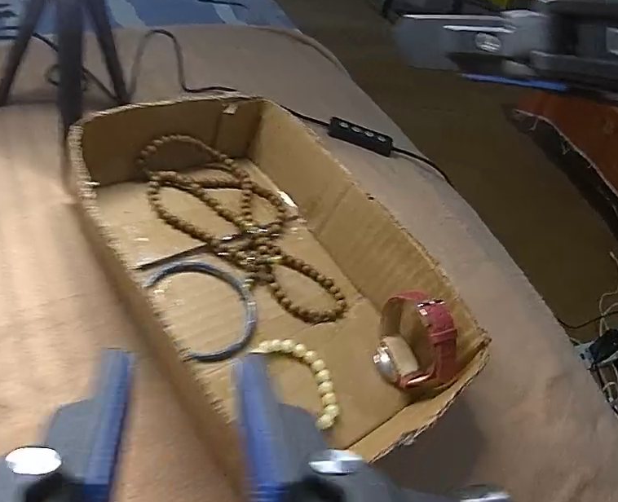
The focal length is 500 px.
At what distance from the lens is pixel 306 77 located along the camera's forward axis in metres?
0.57

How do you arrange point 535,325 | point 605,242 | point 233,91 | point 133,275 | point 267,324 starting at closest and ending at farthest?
1. point 133,275
2. point 267,324
3. point 535,325
4. point 233,91
5. point 605,242

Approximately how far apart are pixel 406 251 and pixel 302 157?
0.11 m

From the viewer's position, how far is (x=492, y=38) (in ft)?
0.44

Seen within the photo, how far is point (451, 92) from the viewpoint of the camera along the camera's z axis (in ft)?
5.25

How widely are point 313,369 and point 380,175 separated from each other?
9.49 inches

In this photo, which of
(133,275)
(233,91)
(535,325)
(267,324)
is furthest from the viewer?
(233,91)

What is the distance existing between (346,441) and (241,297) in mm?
114

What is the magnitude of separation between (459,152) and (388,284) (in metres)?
1.09

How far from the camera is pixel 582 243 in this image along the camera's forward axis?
1288 mm

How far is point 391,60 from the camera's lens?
1.59m

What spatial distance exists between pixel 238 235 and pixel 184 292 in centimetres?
6.2

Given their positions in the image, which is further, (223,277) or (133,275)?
(223,277)

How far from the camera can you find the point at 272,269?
1.108 feet

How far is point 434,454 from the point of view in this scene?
0.30 metres

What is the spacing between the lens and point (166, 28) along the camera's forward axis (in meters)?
0.54

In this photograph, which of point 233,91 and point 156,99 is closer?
point 156,99

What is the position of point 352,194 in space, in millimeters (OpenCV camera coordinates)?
(31, -39, 354)

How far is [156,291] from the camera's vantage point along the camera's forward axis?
29.8cm

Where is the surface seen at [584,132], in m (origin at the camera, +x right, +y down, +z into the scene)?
(0.930, -0.367, 1.450)

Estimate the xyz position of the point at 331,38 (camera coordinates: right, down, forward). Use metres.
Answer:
(0.100, -0.690, 1.557)

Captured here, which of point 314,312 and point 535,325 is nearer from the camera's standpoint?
point 314,312

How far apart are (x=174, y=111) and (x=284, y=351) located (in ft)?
0.60
